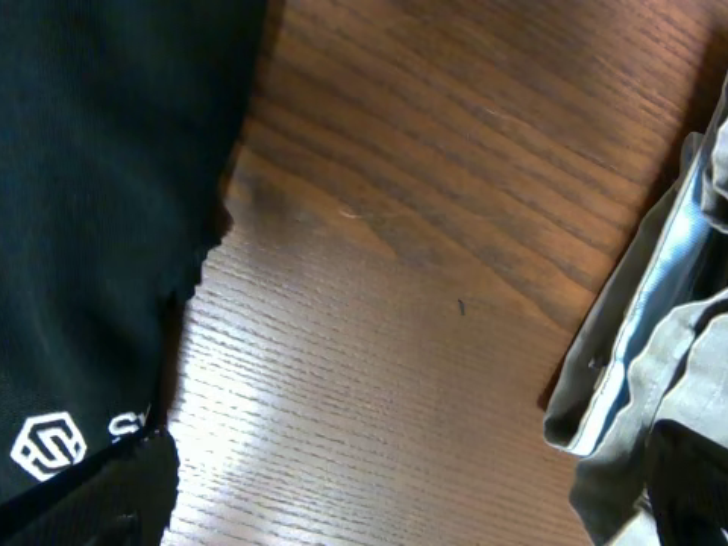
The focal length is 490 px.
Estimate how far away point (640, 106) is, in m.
0.206
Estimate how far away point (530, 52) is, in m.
0.194
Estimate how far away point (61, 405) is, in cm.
16.4
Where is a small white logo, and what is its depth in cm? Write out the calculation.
Location: (49, 449)
Edges: (15, 461), (76, 427)
Size in the image = sqrt((76 - 15)^2 + (461 - 427)^2) = 70 px
True size ≈ 2.4 cm
Depth = focal length * true size / size in the image = 490 * 2.4 / 70 = 16.8 cm
